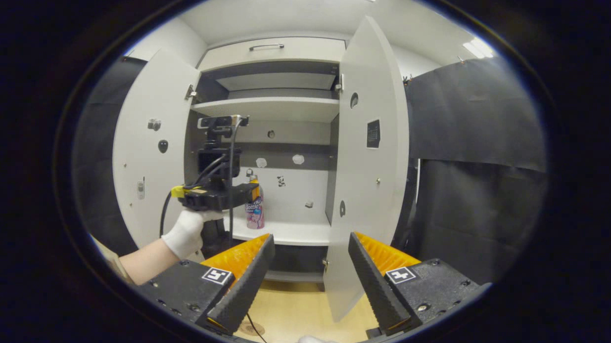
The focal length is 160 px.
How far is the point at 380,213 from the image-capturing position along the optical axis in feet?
0.560

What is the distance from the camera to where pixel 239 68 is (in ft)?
1.307

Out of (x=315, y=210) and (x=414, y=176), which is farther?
(x=315, y=210)

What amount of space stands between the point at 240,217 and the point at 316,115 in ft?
1.742

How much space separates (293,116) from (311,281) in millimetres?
742

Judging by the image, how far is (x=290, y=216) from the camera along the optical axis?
25.03 inches

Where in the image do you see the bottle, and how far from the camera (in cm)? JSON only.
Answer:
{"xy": [255, 213], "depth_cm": 48.6}

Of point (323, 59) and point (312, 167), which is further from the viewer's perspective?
point (312, 167)

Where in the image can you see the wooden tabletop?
(298, 308)

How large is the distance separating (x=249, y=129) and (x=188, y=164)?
31.3 cm

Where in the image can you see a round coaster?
(251,329)

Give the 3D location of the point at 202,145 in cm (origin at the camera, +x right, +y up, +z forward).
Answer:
(-38.3, 11.3, 49.2)

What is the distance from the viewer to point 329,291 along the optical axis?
1.217 ft

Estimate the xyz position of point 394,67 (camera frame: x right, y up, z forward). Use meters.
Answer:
(0.109, 0.147, 0.130)

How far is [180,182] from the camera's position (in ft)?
1.233

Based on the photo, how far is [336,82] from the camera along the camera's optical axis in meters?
0.491

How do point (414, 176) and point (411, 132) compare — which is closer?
point (414, 176)

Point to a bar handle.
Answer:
(265, 46)

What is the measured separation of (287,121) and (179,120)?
426mm

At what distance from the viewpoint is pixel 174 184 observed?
34.5 cm

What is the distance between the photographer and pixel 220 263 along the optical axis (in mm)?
82
